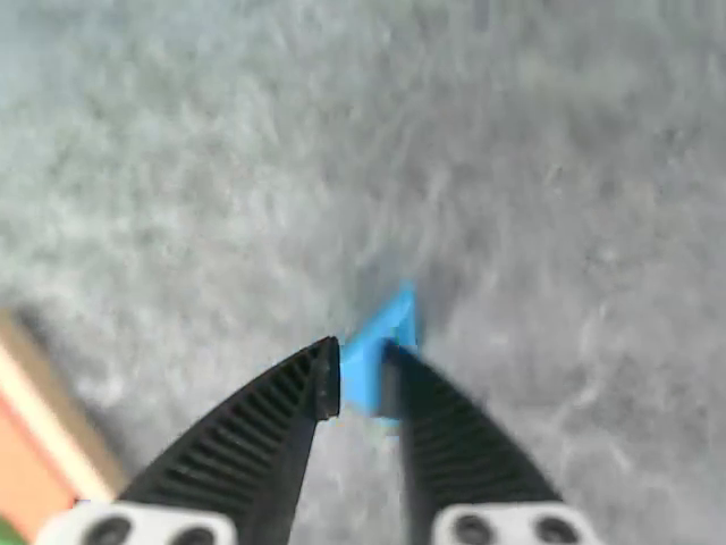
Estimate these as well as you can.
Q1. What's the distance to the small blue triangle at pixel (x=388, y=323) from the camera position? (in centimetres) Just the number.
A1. 13.1

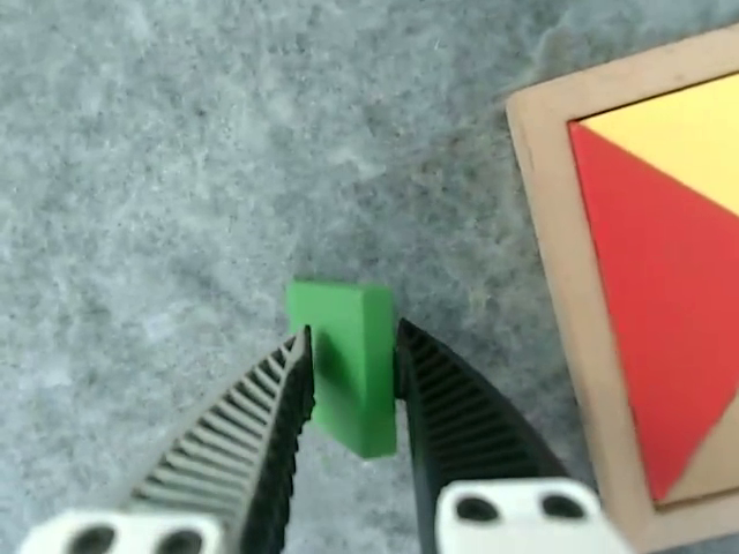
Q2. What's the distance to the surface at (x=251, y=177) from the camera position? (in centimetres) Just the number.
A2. 13.3

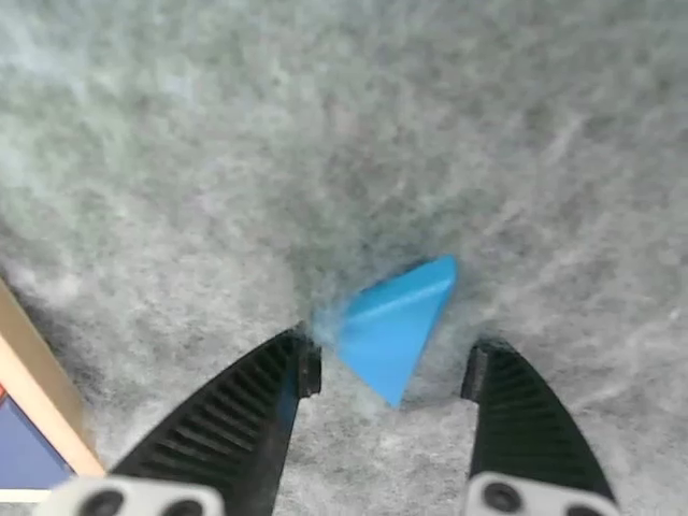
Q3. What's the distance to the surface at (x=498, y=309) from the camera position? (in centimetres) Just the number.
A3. 10.3

